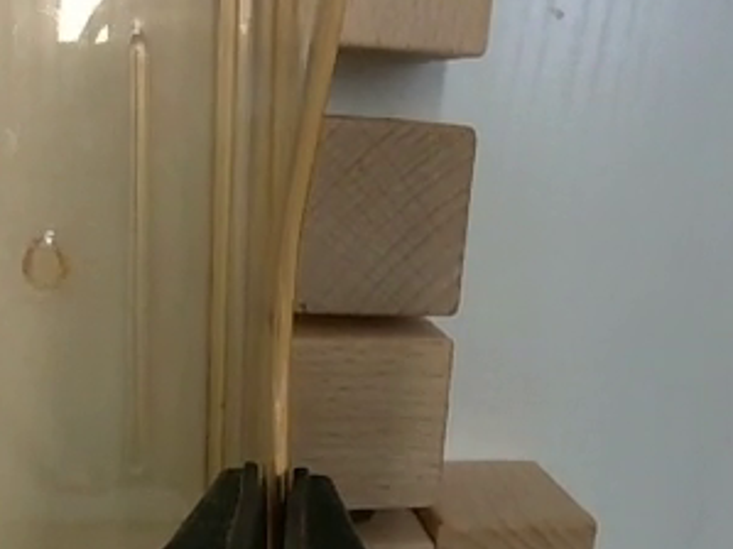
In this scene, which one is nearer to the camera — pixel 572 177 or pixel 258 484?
pixel 258 484

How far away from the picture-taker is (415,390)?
155 millimetres

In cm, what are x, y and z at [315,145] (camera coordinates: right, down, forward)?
(-0.8, -1.8, 14.2)

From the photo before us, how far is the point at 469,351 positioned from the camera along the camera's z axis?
0.186 meters

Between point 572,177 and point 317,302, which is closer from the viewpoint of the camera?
point 317,302

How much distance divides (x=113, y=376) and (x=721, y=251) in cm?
12.0

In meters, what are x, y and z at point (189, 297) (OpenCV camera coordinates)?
(-0.031, 0.004, 0.169)

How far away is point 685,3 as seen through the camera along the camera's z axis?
0.183m

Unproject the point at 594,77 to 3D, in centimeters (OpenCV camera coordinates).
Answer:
(4.1, -3.6, 18.2)

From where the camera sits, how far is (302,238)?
146 mm

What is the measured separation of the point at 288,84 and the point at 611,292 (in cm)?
7.9

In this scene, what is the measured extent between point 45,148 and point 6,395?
0.044 meters

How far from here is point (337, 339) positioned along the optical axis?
151 mm

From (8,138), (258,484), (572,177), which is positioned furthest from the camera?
(572,177)

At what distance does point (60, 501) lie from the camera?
17.0 centimetres

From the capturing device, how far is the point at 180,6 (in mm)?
159

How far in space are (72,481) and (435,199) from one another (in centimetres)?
8.3

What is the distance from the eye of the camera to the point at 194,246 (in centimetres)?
16.8

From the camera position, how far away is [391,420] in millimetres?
155

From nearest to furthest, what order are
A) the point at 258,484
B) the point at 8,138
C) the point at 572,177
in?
the point at 258,484 → the point at 8,138 → the point at 572,177

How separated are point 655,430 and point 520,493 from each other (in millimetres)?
39

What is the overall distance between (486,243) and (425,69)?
3.4 centimetres

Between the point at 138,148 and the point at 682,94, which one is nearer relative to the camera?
the point at 138,148
